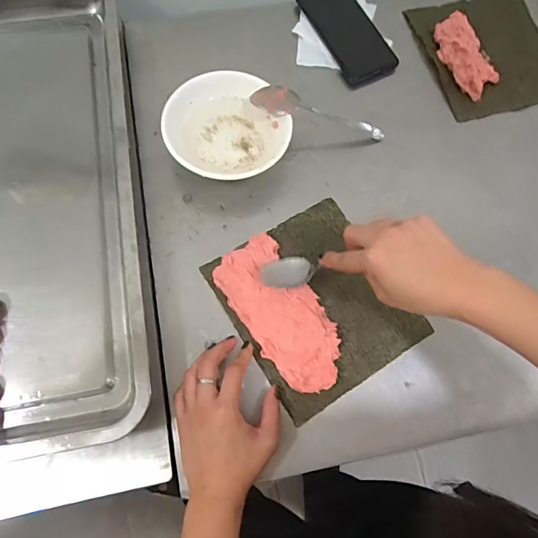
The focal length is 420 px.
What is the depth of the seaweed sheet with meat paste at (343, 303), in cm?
45.8
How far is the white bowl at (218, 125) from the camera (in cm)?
50.3
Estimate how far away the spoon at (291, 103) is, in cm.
51.4
